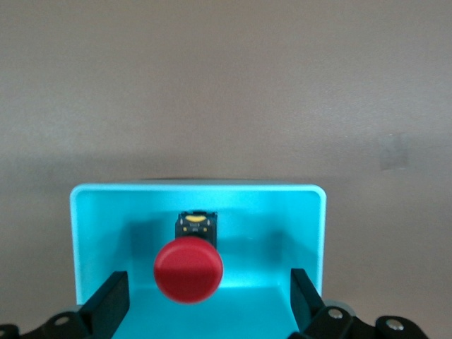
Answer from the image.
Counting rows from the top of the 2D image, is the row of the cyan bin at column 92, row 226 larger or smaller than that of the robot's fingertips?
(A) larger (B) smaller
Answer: (B)
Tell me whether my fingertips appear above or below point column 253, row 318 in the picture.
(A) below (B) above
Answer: (B)
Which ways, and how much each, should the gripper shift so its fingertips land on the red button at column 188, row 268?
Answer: Left: 1.0 cm, then up: 1.4 cm, then back: 2.0 cm.
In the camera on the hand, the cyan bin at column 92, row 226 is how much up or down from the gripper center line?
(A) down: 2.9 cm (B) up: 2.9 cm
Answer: (B)
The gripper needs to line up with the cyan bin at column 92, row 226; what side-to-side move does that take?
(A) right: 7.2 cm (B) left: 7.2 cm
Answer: (B)
